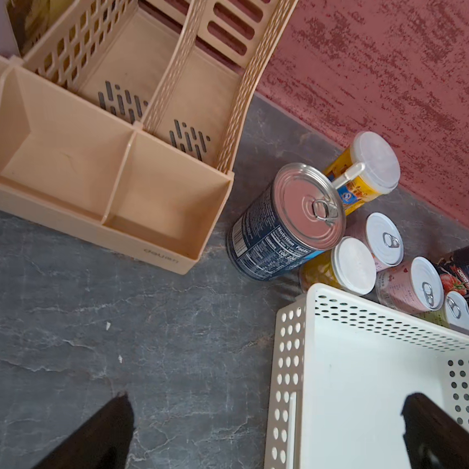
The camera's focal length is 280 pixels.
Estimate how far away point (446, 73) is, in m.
0.427
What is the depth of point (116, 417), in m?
0.085
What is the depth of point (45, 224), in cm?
24.1
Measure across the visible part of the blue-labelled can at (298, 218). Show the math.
Physical span ≈ 12.9 cm
Edges: (249, 276), (329, 182)
Span in the image = sqrt((329 - 249)^2 + (276 - 182)^2) = 123 px
